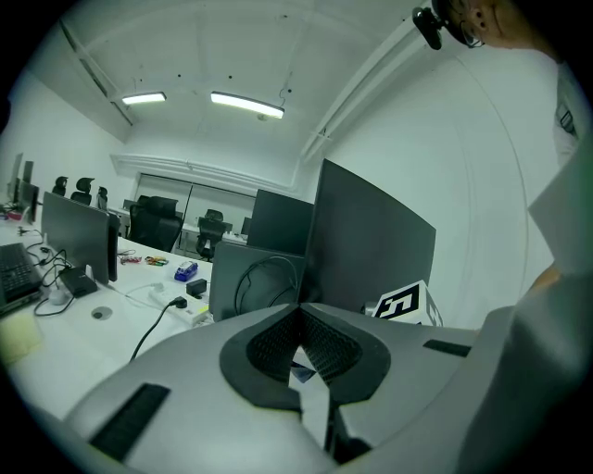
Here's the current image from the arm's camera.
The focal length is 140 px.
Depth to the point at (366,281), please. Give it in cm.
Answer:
~29cm
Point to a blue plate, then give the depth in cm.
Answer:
no blue plate visible
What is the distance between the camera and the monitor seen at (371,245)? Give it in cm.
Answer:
~29cm
